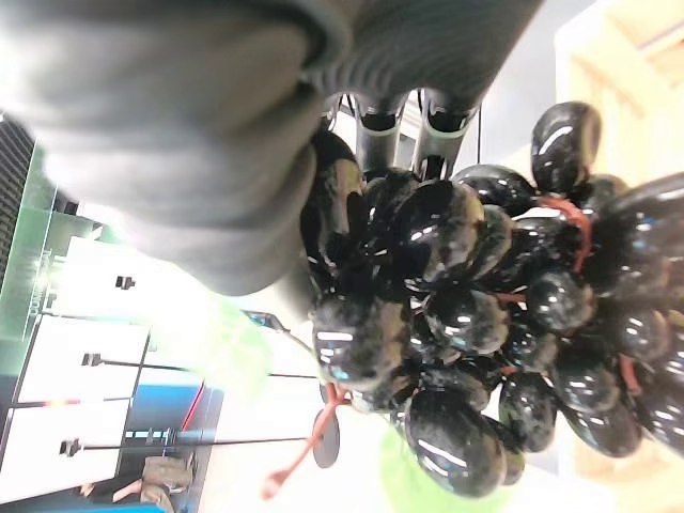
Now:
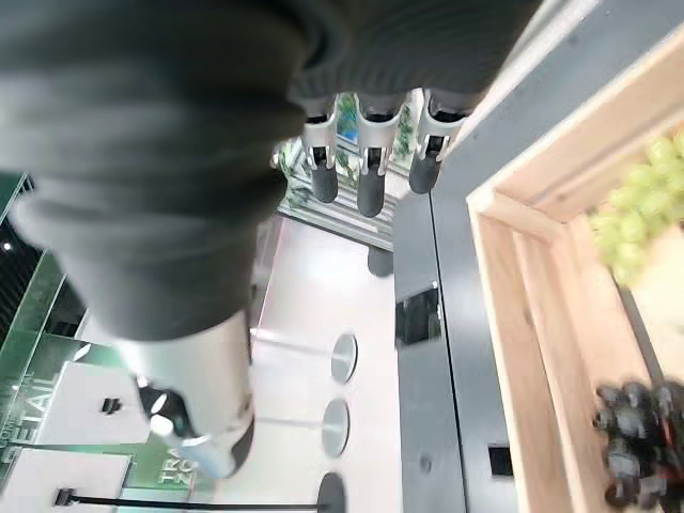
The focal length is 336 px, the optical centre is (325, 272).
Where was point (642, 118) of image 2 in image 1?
out of view
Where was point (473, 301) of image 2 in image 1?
hidden
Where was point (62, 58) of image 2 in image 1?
moved
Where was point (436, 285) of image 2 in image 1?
hidden
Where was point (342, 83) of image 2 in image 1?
on the gripper
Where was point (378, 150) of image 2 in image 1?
moved
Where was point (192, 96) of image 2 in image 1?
on the gripper
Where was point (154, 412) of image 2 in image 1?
moved
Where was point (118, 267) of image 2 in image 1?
moved
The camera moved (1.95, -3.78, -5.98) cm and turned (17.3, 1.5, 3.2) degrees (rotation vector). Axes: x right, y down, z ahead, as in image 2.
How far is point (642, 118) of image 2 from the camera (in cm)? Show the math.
Same point in image 1: out of view, so can't triangulate
Depth by eye ≈ 31.8 cm
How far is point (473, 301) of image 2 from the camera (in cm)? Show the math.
Same point in image 1: hidden, so can't triangulate
Depth by eye ≈ 58.3 cm
